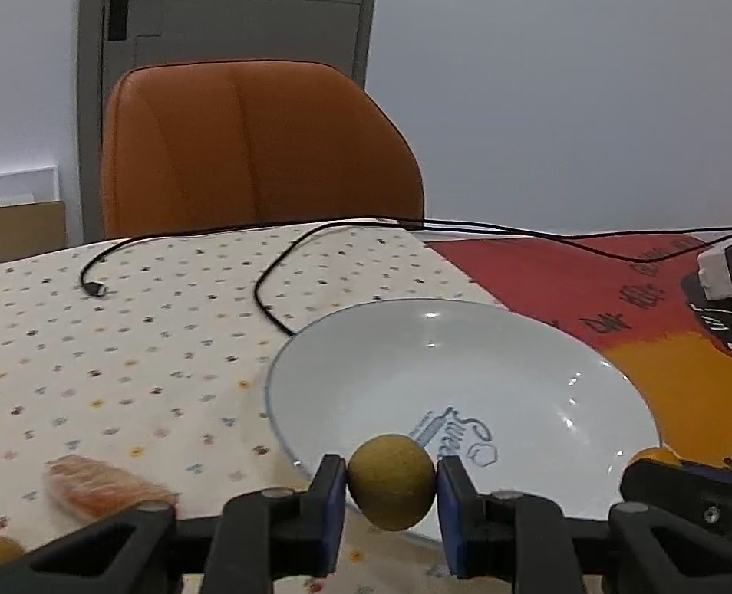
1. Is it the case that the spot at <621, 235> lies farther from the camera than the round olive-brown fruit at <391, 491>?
Yes
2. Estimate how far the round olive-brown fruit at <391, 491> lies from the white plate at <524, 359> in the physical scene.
0.230 m
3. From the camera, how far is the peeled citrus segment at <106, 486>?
0.220 m
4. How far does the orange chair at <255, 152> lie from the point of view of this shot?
0.697 m
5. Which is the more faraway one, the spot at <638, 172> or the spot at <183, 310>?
The spot at <638, 172>
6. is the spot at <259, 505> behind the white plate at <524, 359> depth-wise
No
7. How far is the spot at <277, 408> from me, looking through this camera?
0.251 m
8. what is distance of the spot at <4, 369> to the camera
0.306 m
